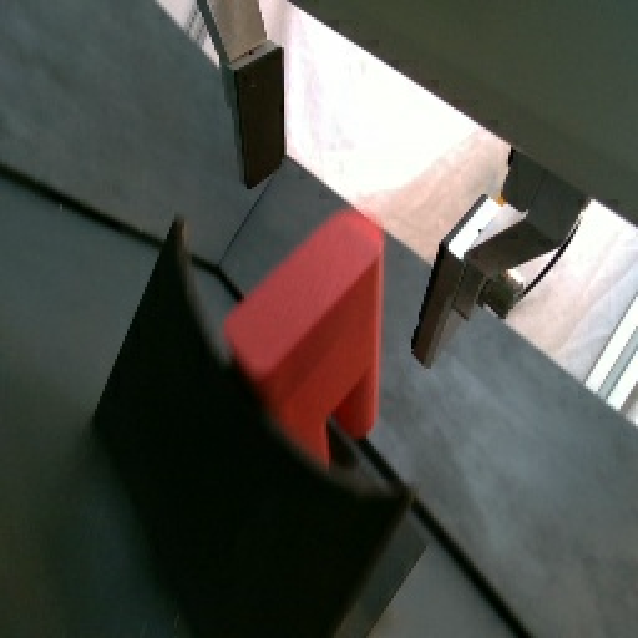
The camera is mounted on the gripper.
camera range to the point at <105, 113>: 14.0 inches
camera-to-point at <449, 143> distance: 22.1 inches
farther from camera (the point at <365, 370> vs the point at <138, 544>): The point at <365, 370>
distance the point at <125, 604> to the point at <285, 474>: 2.3 inches
